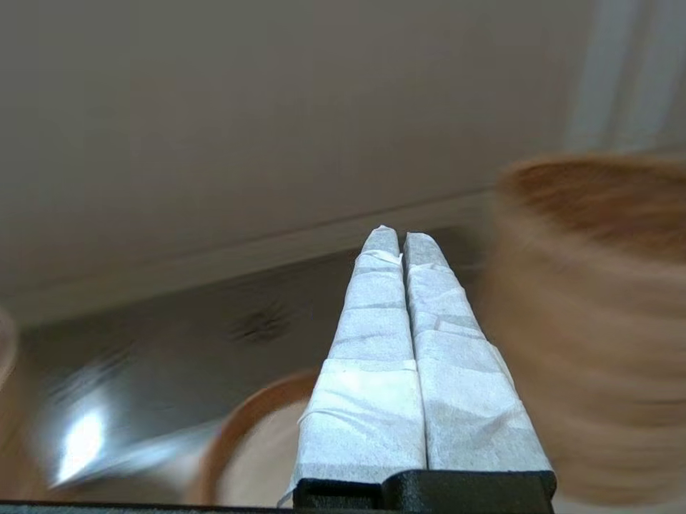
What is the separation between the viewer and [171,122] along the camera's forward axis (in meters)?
0.783

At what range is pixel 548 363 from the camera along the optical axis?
0.442 metres

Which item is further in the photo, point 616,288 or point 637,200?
point 637,200

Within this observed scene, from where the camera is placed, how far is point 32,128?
720 mm

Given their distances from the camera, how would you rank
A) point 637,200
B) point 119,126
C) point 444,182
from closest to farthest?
1. point 637,200
2. point 119,126
3. point 444,182

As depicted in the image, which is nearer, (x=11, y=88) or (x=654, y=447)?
(x=654, y=447)

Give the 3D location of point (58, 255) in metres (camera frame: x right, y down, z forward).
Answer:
(-0.508, -0.002, 0.843)

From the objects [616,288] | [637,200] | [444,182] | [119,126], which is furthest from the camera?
[444,182]

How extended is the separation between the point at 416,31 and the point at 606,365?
67.2 cm

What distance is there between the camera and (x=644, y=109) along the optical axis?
43.94 inches

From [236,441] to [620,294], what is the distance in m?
0.431

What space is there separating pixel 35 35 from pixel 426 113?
65.5 cm

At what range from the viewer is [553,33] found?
92.8 centimetres

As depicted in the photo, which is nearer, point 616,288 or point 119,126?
point 616,288

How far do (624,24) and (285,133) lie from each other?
759 mm

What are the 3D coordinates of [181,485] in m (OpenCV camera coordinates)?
(-0.193, 0.274, 0.554)

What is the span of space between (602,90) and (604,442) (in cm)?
88.2

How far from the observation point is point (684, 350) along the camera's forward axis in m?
0.374

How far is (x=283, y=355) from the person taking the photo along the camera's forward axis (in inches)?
28.46

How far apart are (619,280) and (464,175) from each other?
720mm

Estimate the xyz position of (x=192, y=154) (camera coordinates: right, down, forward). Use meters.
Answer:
(-0.263, -0.179, 0.825)

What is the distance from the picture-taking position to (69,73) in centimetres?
69.9

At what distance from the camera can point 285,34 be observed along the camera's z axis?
0.768m
